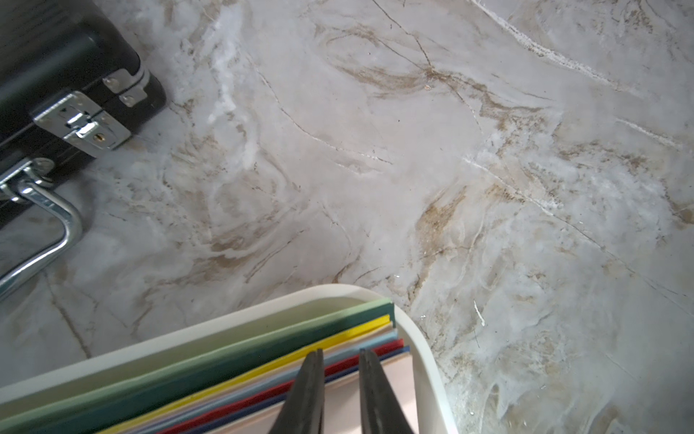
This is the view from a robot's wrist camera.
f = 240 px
Relative to where the hand is now, is the black briefcase at (56, 75) left or right? Left.
Camera distance of the black briefcase at (56, 75), in m? About 0.126 m.
What is the up/down distance the TCP must travel in the tool frame to align with the black briefcase at (56, 75), in m? 0.097 m up.
